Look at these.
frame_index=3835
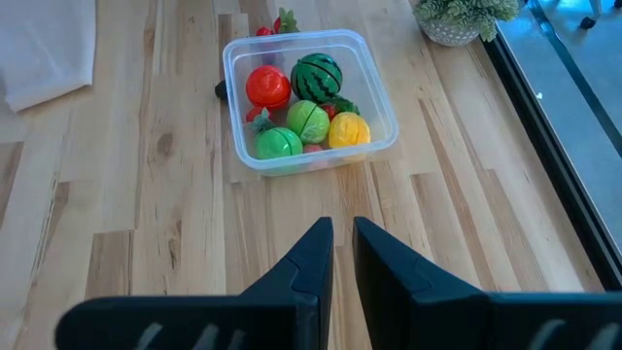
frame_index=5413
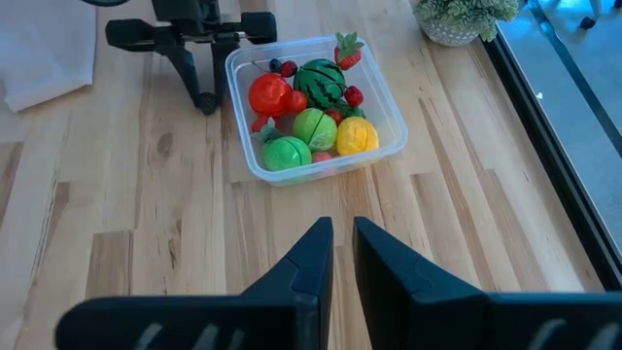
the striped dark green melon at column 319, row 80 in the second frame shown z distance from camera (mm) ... 378
